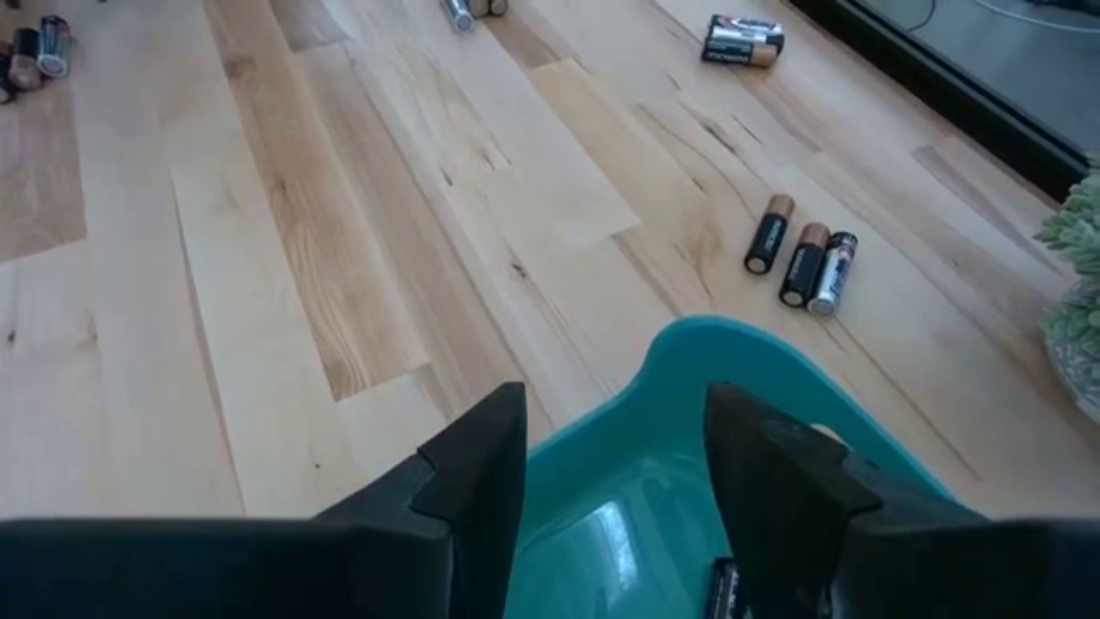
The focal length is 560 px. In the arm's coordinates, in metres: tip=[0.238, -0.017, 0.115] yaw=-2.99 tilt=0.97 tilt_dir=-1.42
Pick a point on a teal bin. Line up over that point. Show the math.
Teal bin: pixel (621, 547)
Spot straight below the gripper: (588, 546)
Error right in the picture ≈ 0.012 m
Error up in the picture ≈ 0.000 m
Picture right, in the arm's axes = (cos(yaw), sin(yaw)) = (cos(-2.99), sin(-2.99)) = (-0.989, -0.151)
Picture up, in the arm's axes = (-sin(yaw), cos(yaw)) = (0.151, -0.989)
Move = error right × picture right + error up × picture up = 0.012 × (-0.989, -0.151) + 0.000 × (0.151, -0.989) = (-0.012, -0.002) m
Goal = tip + move = (0.238, -0.017) + (-0.012, -0.002) = (0.226, -0.019) m
Length of the move = √((-0.012)² + (-0.002)²) = 0.012 m
Lined up already (within 0.02 m)? 0.012 < 0.02, so yes
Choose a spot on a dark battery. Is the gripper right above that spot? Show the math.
Dark battery: pixel (796, 293)
Spot straight below the gripper: (588, 546)
Error right in the picture ≈ 0.102 m
Error up in the picture ≈ 0.113 m
Picture right, in the arm's axes = (cos(yaw), sin(yaw)) = (cos(-2.99), sin(-2.99)) = (-0.989, -0.151)
Picture up, in the arm's axes = (-sin(yaw), cos(yaw)) = (0.151, -0.989)
Move = error right × picture right + error up × picture up = 0.102 × (-0.989, -0.151) + 0.113 × (0.151, -0.989) = (-0.084, -0.127) m
Goal = tip + move = (0.238, -0.017) + (-0.084, -0.127) = (0.154, -0.144) m
Length of the move = √((-0.084)² + (-0.127)²) = 0.152 m
Lined up (within 0.02 m)? 0.152 ≥ 0.02, so no
